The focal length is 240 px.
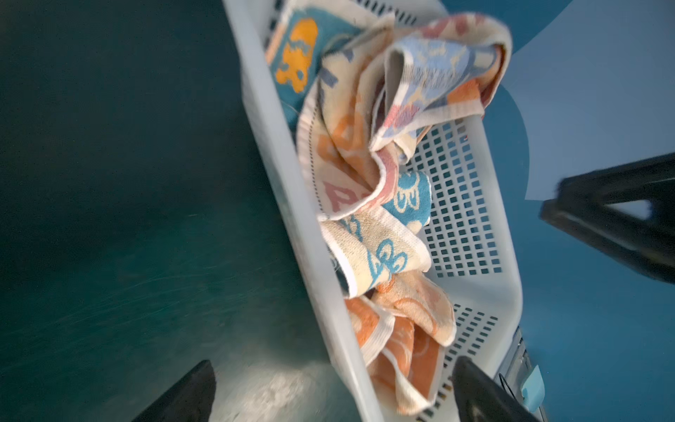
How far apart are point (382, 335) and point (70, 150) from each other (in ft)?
0.829

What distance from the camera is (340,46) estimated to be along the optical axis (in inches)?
8.60

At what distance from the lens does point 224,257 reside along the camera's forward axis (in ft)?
0.642

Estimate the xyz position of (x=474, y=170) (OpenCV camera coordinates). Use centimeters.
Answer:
(16.9, -6.0, 28.3)

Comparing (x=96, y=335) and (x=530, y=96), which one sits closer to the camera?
(x=96, y=335)

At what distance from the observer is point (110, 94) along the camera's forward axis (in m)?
0.165

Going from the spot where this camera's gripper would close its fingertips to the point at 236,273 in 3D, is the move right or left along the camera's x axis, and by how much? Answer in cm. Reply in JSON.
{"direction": "left", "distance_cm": 8.1}

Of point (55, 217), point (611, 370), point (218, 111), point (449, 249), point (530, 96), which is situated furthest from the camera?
point (611, 370)

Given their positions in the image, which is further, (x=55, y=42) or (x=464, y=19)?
(x=464, y=19)

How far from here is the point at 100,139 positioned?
0.160 metres

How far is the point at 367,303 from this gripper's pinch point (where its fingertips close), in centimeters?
12.3

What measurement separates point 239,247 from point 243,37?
141 mm

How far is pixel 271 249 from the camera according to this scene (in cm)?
21.9

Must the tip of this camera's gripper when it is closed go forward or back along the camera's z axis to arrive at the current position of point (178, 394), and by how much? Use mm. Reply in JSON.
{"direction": "back", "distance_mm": 21}

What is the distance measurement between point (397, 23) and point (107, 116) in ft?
0.852

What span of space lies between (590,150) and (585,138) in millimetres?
18

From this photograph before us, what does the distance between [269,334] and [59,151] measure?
0.618ft

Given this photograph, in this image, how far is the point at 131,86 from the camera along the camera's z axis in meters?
0.172

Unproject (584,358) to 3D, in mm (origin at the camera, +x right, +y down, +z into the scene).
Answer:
(475, 237, 445)

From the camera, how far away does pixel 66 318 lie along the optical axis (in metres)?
0.143

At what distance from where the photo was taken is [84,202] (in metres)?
0.152

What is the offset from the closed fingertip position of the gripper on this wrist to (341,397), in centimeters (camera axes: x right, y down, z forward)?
(0.9, 11.7, 15.1)

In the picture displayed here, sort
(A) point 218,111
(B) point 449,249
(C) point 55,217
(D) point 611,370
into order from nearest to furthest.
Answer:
(C) point 55,217
(A) point 218,111
(B) point 449,249
(D) point 611,370

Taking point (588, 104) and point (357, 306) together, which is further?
point (588, 104)

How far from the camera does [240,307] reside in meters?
0.199

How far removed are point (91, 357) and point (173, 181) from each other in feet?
0.384

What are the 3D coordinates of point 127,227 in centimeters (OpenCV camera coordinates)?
(-14.3, 0.2, 16.3)
